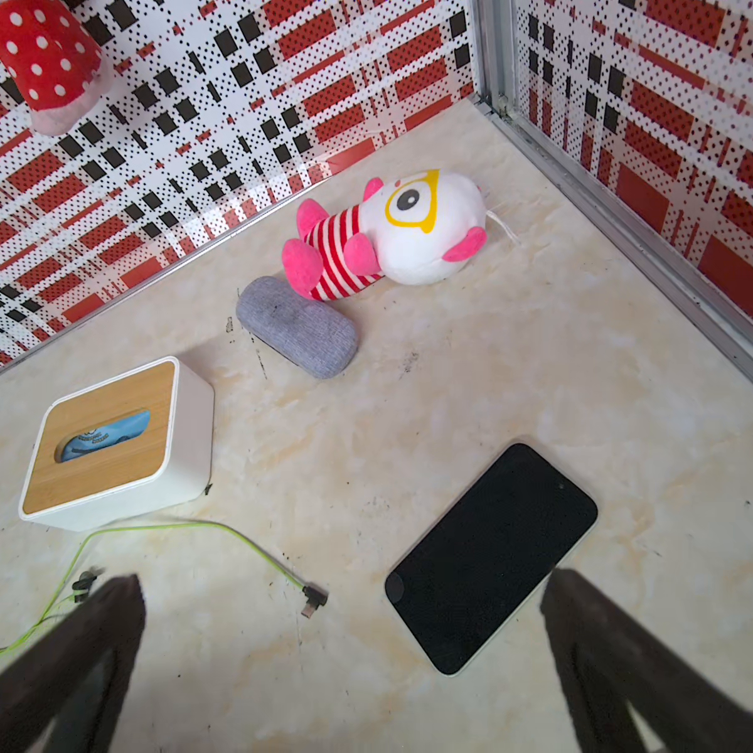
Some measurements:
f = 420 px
[request] If I'm looking through this camera, how far away is the unplugged black phone near 486,555 in millimeters? Format: JSON
[reply] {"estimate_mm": 290}
[request] The unplugged black phone near 486,555 length in millimeters? Format: JSON
[reply] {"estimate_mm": 145}
